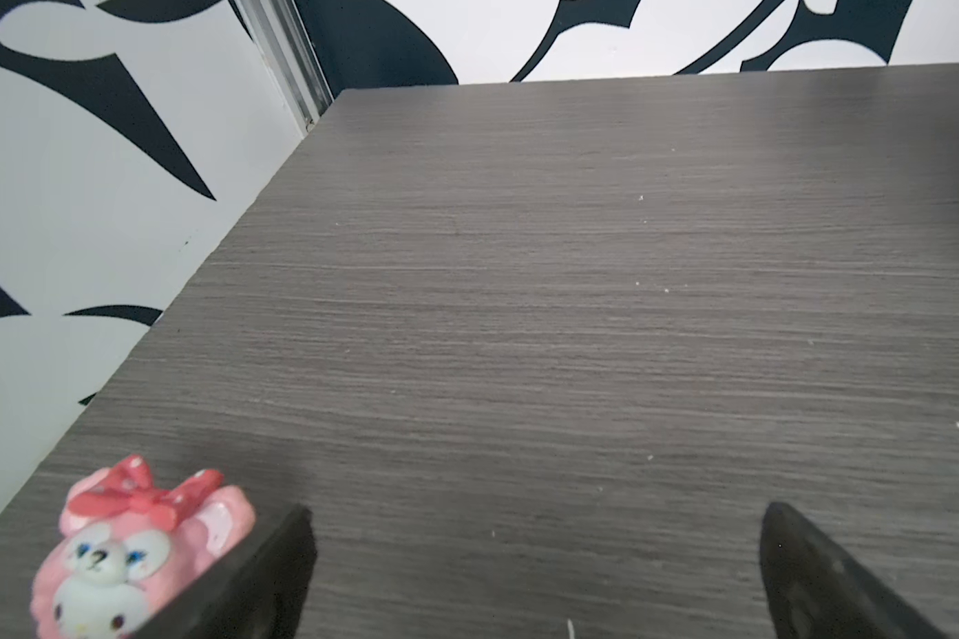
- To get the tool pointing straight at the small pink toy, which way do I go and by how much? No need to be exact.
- left 114 millimetres / down 41 millimetres
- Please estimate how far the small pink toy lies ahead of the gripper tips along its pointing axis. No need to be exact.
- 28 millimetres
